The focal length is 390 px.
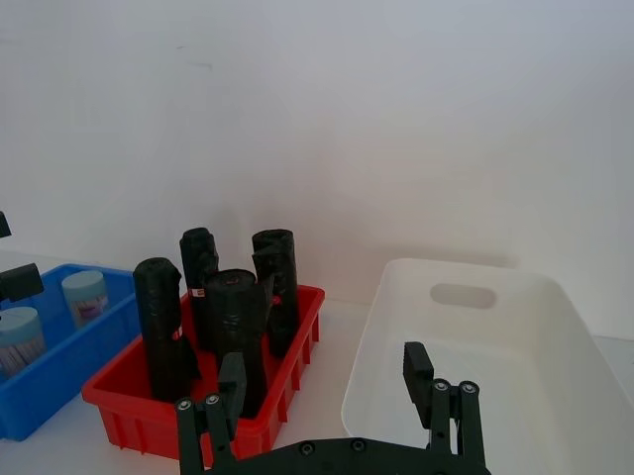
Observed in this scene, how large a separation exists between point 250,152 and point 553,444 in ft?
1.649

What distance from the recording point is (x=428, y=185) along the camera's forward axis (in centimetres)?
52.5

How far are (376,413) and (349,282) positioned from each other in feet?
0.784

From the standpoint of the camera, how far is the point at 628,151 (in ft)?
1.465

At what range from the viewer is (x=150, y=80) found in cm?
57.9

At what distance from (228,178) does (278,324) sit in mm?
257

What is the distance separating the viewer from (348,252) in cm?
59.7

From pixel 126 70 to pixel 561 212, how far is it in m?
0.642

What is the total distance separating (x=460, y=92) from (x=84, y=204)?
2.123 ft

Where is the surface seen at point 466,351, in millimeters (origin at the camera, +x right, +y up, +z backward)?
(193, -146, -497)

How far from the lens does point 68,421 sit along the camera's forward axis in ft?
1.328

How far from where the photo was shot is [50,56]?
606 millimetres

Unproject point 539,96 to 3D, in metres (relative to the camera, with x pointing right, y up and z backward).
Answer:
(0.261, 0.165, -0.451)

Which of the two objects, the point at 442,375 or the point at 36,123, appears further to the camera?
the point at 36,123

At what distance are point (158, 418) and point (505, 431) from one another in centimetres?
33.0

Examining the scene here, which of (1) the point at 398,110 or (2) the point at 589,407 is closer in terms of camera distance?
(2) the point at 589,407

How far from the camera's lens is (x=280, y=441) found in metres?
0.387

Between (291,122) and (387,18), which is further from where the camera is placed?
(291,122)

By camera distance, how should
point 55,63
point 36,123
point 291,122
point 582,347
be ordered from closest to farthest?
point 582,347 → point 291,122 → point 55,63 → point 36,123

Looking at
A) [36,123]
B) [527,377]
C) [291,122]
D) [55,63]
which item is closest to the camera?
[527,377]

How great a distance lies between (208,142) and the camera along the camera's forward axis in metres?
0.592

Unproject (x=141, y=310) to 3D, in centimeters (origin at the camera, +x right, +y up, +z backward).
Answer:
(-16.8, -7.0, -37.4)

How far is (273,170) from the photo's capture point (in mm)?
580
